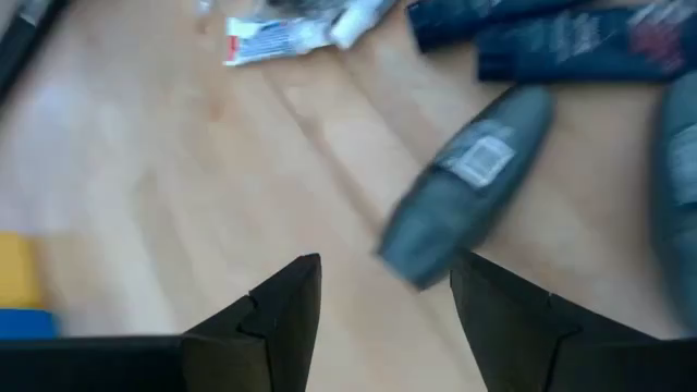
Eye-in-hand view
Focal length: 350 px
**Question:** If the gripper stays put, does the dark grey bottle at (465, 185) need to shift left to align with it?
**Answer:** Yep

**Question:** In the photo, is the dark grey bottle at (465, 185) right or left of the round white cap at (356, 21)?
**Answer:** Right

**Question:** Moving 30 centimetres along the pointing direction, do the gripper's fingertips undershoot the round white cap at (356, 21)?
**Answer:** Nope

**Question:** In the camera frame, which vertical direction should the end effector take to avoid the round white cap at (356, 21): down or up?
**Answer:** Down

**Question:** In the displayed image, does the round white cap at (356, 21) lie down or up relative to the dark grey bottle at (465, 185)?
**Answer:** Up

